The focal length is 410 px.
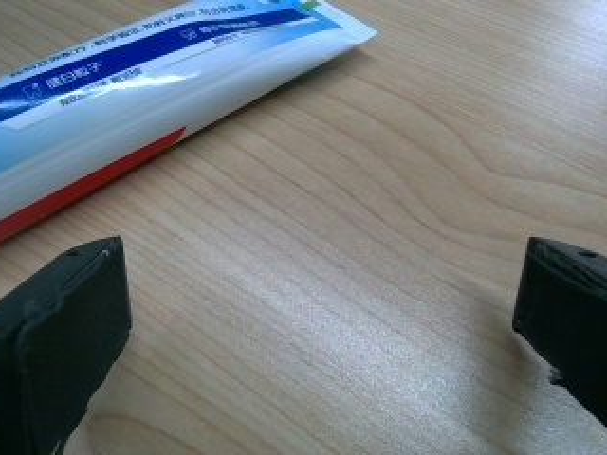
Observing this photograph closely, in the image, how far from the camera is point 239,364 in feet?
0.332

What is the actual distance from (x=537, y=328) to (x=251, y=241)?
72mm

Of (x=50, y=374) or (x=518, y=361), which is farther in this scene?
(x=518, y=361)

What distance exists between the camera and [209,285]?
0.112 meters

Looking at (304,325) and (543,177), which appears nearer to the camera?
(304,325)

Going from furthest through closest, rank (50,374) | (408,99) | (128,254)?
(408,99) → (128,254) → (50,374)

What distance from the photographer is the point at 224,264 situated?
115mm

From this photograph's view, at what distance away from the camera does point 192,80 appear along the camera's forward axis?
0.120 meters

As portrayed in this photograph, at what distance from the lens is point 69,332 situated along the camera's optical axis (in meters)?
0.064

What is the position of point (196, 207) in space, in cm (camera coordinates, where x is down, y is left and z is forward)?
(-0.6, 3.3, 12.4)

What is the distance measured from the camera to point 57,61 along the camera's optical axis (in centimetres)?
11.2

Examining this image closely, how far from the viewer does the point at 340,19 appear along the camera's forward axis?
0.497ft

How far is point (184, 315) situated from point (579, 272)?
87mm

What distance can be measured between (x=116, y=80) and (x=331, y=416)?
104mm

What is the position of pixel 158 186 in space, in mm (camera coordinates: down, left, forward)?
(-13, 46, 128)

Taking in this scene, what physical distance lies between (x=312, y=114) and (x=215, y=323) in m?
0.077

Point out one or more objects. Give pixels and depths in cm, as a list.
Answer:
- tube [73, 105]: 10.7 cm

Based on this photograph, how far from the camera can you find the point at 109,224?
0.398 ft
